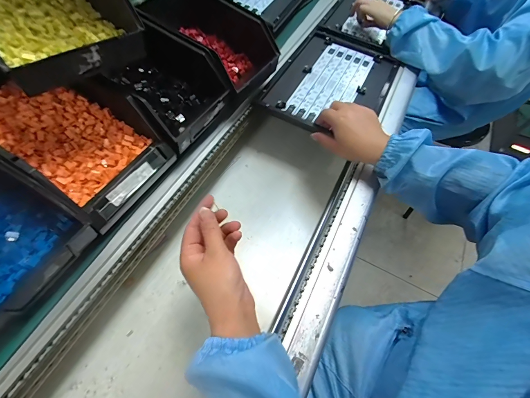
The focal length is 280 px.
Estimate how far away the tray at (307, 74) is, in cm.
61.4
